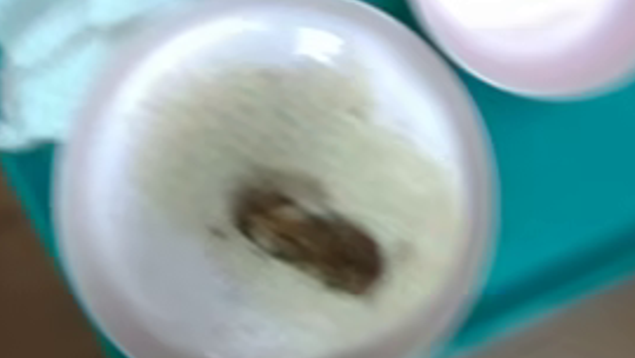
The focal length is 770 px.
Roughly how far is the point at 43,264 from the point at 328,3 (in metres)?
0.17

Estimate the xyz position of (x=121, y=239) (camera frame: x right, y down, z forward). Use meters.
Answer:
(-0.086, 0.027, 0.340)

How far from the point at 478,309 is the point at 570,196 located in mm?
68

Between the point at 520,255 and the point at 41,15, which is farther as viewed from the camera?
the point at 520,255

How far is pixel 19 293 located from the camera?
354mm

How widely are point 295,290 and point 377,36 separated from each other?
0.12m

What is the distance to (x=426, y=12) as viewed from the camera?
0.31m

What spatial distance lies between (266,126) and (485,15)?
10.5 cm

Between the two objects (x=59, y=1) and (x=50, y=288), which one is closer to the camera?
(x=59, y=1)

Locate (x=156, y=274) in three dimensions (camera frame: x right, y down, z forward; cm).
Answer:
(-7.1, 4.3, 34.4)

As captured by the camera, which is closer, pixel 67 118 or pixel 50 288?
pixel 67 118

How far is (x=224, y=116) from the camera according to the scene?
0.33m

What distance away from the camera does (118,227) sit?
34.0 centimetres

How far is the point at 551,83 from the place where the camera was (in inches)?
12.51

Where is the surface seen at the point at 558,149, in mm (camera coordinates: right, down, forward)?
(111, -13, 345)

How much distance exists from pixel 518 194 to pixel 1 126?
22.4 centimetres

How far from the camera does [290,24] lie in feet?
1.06

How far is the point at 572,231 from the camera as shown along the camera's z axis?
0.35 m

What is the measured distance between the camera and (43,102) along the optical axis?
316 mm

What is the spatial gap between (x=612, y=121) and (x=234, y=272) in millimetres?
185

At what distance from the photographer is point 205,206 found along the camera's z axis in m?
0.34
